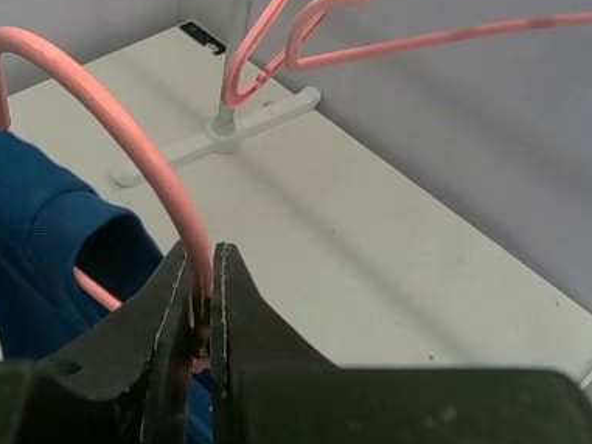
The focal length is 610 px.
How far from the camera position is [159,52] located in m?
1.039

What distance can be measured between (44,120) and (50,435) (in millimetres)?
946

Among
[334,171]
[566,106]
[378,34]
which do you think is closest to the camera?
[566,106]

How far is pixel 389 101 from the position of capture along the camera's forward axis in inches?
35.90

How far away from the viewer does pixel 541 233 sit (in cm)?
84.2

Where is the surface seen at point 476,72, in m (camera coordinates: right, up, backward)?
(0.229, 0.192, -0.791)

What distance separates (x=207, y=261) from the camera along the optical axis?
124 mm

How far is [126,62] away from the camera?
100.6 centimetres

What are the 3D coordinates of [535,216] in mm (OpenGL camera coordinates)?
(313, 8, -837)

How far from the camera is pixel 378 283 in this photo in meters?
0.811

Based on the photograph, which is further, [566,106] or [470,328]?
[470,328]

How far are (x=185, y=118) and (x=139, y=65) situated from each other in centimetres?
15.4

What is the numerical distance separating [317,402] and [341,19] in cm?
91.3

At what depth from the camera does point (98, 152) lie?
0.866m

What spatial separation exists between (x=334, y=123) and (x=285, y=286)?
0.341 m

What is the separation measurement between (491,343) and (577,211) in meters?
0.196

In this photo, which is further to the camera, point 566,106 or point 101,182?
point 101,182

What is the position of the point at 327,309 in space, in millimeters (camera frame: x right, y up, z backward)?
(37, -108, -771)

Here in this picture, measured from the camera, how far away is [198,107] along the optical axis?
965 millimetres

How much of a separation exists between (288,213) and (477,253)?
0.266 meters

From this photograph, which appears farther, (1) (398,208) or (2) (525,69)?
(1) (398,208)

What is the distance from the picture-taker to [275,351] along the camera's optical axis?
8.4 cm

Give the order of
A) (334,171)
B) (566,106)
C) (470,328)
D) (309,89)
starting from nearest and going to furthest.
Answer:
(566,106) < (470,328) < (334,171) < (309,89)
